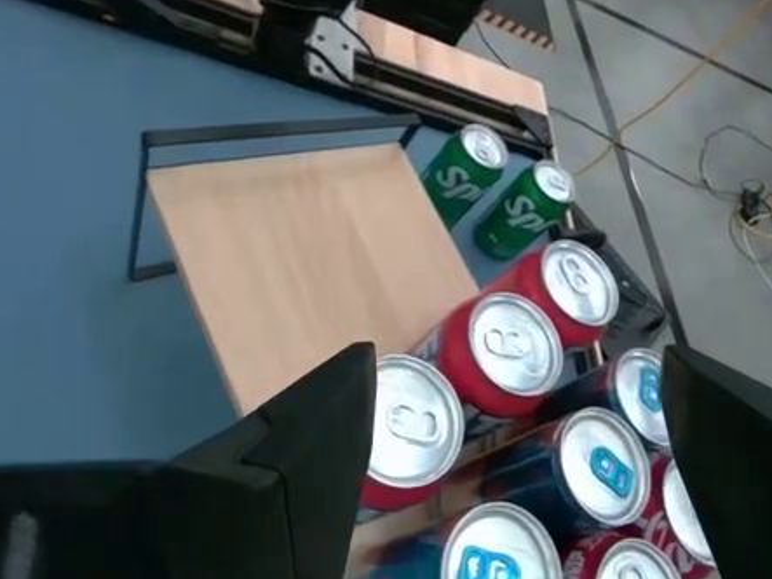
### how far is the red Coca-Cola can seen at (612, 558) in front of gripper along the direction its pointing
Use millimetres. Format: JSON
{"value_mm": 86}

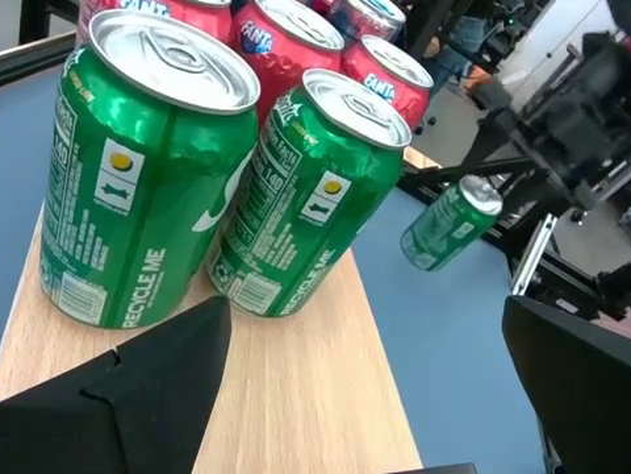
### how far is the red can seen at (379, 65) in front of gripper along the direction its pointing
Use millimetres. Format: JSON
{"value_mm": 178}

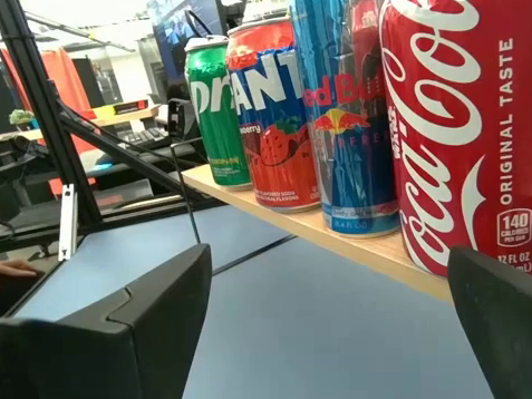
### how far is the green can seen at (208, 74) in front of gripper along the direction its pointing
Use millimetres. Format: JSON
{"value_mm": 253}

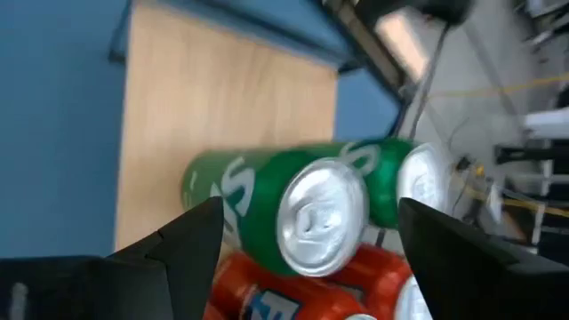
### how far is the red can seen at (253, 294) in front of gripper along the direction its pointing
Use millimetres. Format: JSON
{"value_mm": 47}

